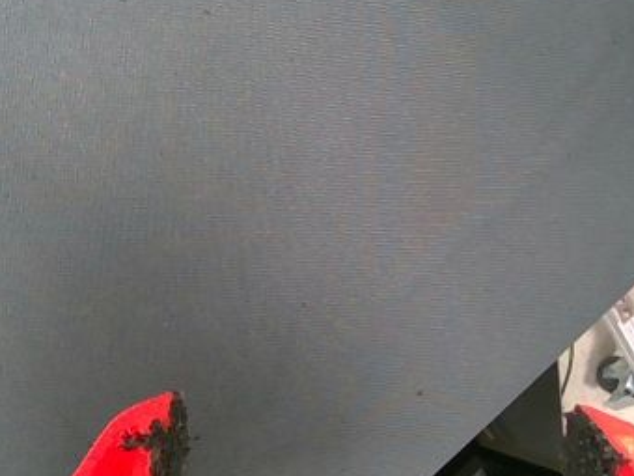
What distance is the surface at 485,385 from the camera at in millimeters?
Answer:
about 256 millimeters
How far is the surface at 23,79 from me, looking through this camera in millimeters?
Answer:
about 193 millimeters
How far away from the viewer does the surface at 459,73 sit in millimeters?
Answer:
about 243 millimeters
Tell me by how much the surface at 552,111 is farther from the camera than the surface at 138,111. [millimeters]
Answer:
about 53 millimeters
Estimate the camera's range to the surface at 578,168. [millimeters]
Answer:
about 264 millimeters
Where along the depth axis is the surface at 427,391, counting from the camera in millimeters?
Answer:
about 248 millimeters
